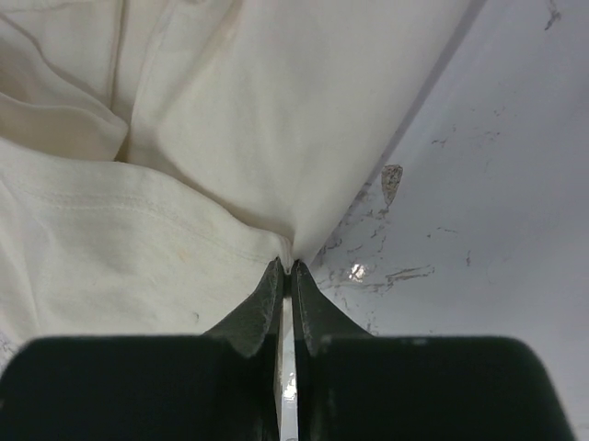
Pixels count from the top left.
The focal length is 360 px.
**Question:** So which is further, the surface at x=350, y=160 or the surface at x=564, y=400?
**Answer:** The surface at x=564, y=400.

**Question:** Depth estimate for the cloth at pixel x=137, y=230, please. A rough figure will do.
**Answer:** About 15 centimetres.

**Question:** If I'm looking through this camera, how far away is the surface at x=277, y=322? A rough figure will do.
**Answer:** About 9 centimetres.

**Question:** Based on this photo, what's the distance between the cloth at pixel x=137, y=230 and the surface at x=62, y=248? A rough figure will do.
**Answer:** About 3 centimetres.

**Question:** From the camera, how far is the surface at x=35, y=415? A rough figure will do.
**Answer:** About 3 centimetres.

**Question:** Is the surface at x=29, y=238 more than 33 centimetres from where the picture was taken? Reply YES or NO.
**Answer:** NO.

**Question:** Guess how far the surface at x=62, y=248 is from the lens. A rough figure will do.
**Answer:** About 15 centimetres.

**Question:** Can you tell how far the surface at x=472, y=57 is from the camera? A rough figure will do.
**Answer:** About 10 centimetres.

